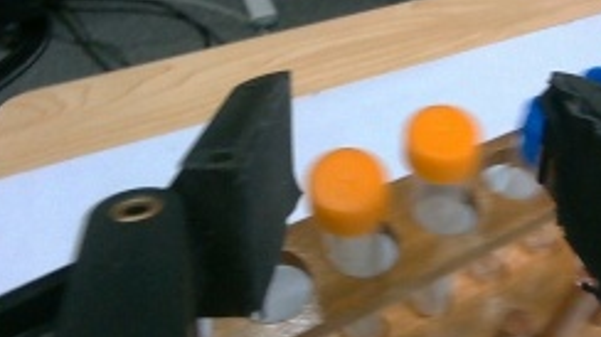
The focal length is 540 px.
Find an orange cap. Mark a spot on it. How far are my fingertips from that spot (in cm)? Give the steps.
Where the fingertips would meet: pixel (418, 127), depth ≈ 11.2 cm
Orange cap: pixel (348, 175), depth ≈ 13.4 cm
Forward = object depth - fingertip depth = 13.4 - 11.2 = 2.2 cm
Right of the fingertips ≈ -1.5 cm
Down from the fingertips ≈ 1.4 cm
Straight-line distance = √(forward² + right² + down²) = √(2.2² + (-1.5)² + 1.4²) = 3.0 cm
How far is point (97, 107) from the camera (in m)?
0.356
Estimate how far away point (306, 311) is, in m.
0.151
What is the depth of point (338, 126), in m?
0.318
